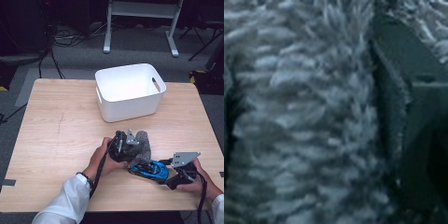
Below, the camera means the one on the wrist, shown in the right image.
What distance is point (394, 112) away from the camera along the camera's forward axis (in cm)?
8.8

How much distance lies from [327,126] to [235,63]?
21mm

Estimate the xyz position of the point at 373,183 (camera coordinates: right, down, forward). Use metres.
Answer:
(0.007, 0.013, 0.089)

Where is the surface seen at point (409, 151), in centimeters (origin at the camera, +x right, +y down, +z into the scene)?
(1.3, 0.7, 8.7)

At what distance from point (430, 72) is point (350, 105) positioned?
1.6cm

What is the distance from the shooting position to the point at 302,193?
8.4 centimetres

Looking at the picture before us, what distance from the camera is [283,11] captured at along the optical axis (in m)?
0.09

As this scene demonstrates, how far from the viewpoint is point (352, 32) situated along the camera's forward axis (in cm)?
9.3

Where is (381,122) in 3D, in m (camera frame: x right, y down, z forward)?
(0.009, 0.002, 0.093)

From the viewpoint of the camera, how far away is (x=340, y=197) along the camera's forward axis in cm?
8.5

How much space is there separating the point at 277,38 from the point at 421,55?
28 mm

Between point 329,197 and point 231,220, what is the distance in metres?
0.02

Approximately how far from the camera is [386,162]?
92mm

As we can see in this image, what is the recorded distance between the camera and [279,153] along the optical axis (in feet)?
0.28

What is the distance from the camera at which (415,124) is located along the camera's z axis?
8.5 cm

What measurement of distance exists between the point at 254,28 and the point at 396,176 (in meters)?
0.04

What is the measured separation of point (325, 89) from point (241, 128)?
1.7 cm

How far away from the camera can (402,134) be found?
8.6 centimetres
